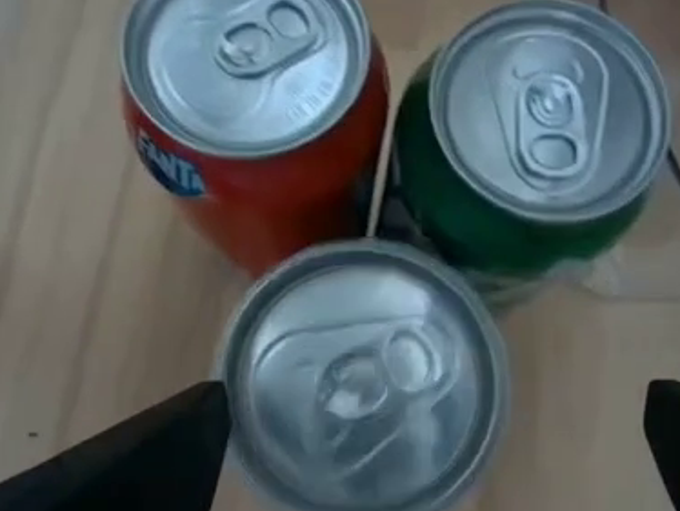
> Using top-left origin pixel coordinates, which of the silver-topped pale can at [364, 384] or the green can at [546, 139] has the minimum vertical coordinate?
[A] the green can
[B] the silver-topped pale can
A
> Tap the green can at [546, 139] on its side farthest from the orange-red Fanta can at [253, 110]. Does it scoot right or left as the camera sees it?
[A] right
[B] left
B
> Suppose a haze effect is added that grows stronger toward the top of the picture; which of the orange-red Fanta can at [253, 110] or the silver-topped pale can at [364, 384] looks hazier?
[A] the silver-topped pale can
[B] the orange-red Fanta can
B
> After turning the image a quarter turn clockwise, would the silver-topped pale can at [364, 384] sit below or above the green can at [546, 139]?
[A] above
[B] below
A
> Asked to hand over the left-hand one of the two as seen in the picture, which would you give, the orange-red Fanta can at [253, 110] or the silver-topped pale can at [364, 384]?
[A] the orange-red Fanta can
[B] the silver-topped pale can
A
